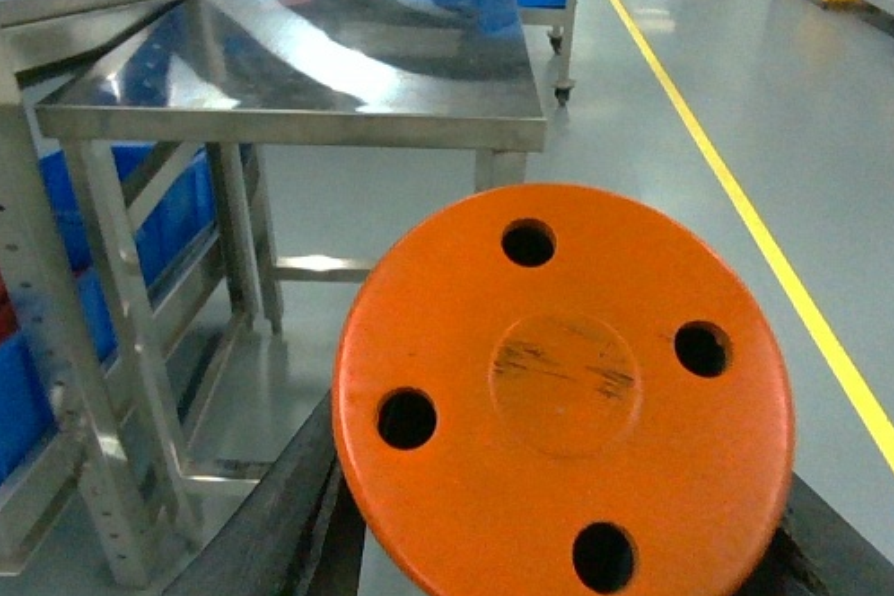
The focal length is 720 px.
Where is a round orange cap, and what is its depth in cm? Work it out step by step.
Location: (562, 403)
Opposite edges: (334, 414), (792, 414)
Apparent size = 792 - 334 = 458 px
Actual size ≈ 4.4 cm
Depth = focal length * actual size / apparent size = 720 * 4.4 / 458 = 6.9 cm
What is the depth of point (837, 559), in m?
0.07
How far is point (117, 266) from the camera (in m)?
0.87
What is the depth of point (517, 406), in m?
0.07
